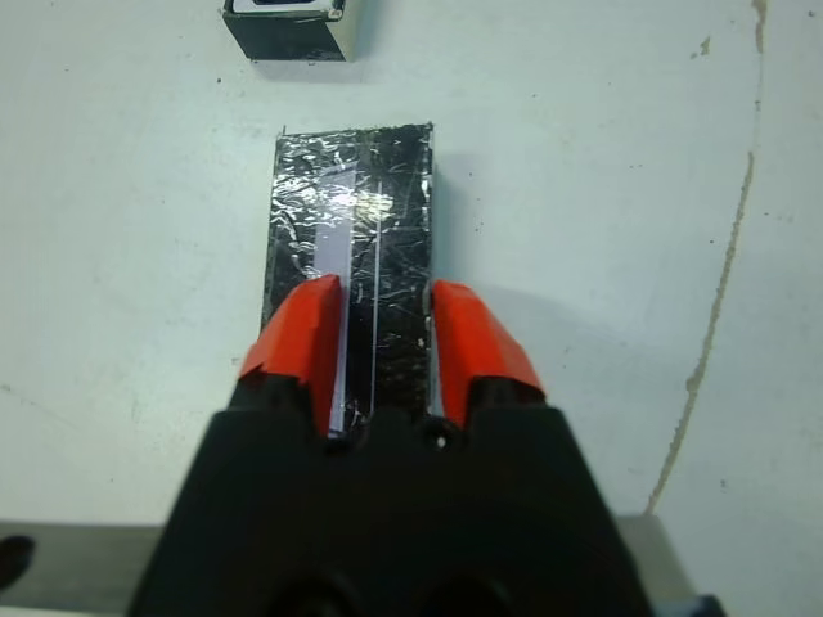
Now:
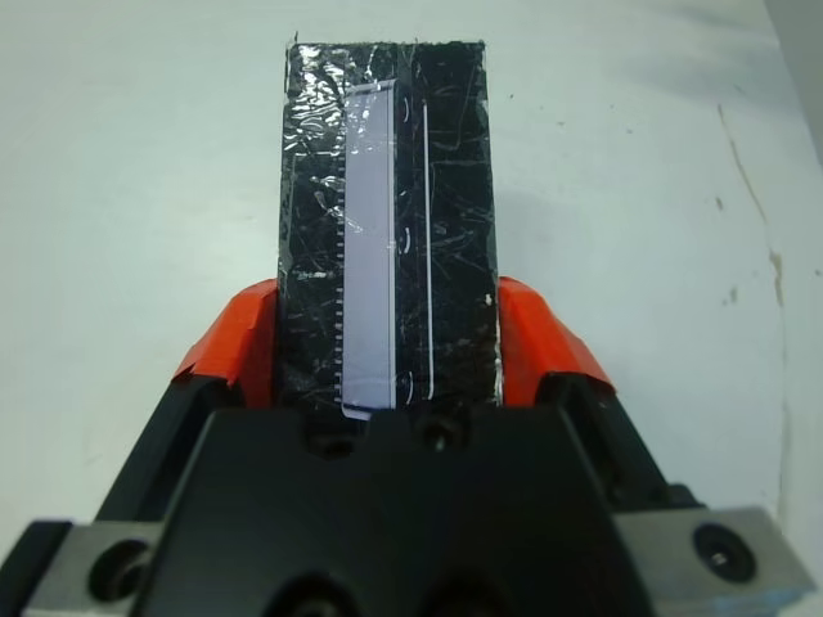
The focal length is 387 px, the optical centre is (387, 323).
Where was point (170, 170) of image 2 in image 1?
[120, 30]
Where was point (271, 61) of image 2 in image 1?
out of view
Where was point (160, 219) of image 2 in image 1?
[117, 77]
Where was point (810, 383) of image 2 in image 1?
[789, 132]
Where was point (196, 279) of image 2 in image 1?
[154, 125]
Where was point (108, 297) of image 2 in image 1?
[88, 154]
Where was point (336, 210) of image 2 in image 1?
moved
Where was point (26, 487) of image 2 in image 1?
[55, 308]
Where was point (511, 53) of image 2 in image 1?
out of view
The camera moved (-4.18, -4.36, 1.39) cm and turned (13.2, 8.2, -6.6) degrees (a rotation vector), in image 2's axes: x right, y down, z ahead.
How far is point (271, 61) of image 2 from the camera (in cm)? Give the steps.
Match in image 1: out of view, so can't triangulate
Depth by eye ~ 21.7 cm
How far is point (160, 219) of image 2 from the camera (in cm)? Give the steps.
Match in image 1: (117, 77)
Lens distortion: small
Without the rotation = (117, 77) rotated by (-13.2, -8.2, 6.6) degrees = (93, 139)
Parallax in y = 139 - 219 = -80 px
Pixels from centre = 139 - 323 = -184 px
Depth = (focal length * move down - pixels from centre * move ahead) / parallax = (387 * (-4.36) - (-184) * 1.39) / (-80) = (-1687.32 - (-255.76)) / (-80) = -1431.56 / (-80) = 17.9 cm
